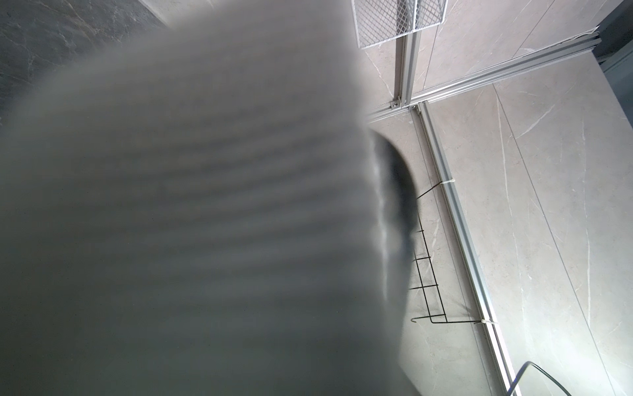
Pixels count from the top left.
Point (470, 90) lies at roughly 72 cm from the camera.
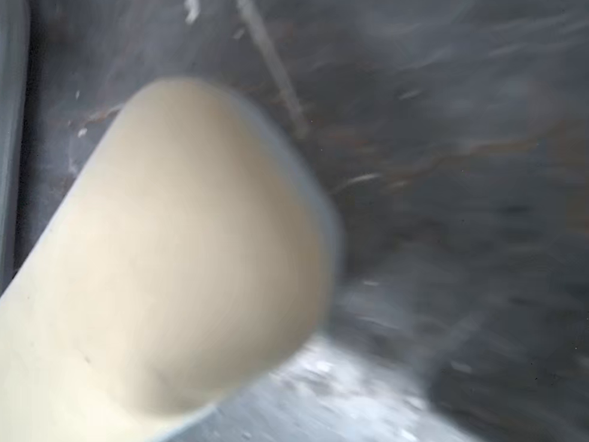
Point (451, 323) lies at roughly 11 cm from the camera.
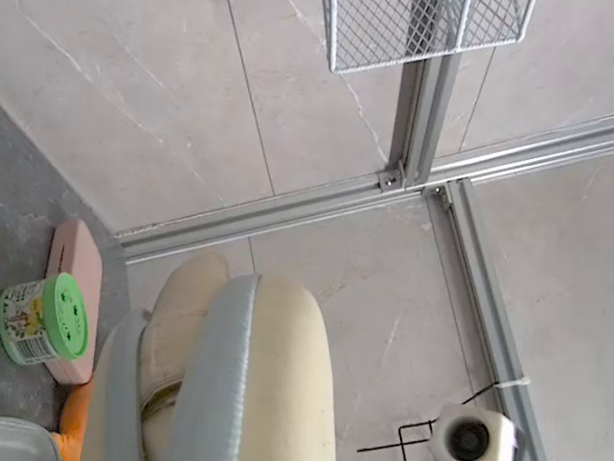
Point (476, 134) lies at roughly 88 cm from the camera.
